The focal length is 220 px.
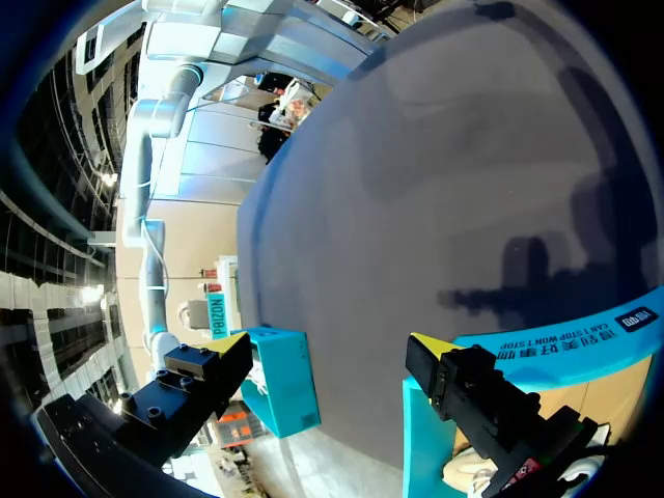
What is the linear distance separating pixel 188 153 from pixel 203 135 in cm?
32.2

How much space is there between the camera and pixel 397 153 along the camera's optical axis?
1.134ft

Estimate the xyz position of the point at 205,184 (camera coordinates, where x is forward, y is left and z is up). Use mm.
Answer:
(2067, 1376, 777)

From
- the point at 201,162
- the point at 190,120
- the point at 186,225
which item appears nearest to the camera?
the point at 190,120

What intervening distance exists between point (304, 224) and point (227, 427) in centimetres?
450.1

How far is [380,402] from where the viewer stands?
358 millimetres

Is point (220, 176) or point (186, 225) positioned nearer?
point (186, 225)

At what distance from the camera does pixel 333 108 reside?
0.493 meters

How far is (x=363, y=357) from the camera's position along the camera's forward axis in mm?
402

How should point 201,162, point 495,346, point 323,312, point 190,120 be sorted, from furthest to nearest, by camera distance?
point 201,162 > point 190,120 > point 323,312 > point 495,346

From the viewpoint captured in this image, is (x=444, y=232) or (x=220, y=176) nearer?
(x=444, y=232)

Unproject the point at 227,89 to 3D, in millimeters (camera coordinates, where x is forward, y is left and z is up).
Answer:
(2216, 1458, 2344)

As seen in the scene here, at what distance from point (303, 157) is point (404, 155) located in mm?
356

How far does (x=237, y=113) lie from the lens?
2408 millimetres

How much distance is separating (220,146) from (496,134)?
2846 millimetres

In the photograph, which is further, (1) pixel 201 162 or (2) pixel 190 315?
(1) pixel 201 162

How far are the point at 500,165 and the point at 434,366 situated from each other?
28.2cm

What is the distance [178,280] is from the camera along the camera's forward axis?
1.878m

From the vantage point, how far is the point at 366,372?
393mm

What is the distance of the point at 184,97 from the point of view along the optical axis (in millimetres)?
405

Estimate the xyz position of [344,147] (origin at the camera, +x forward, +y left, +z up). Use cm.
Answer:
(45.7, -3.4, 24.2)

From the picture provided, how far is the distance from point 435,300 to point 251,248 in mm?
832

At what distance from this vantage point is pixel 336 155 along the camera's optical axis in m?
0.481
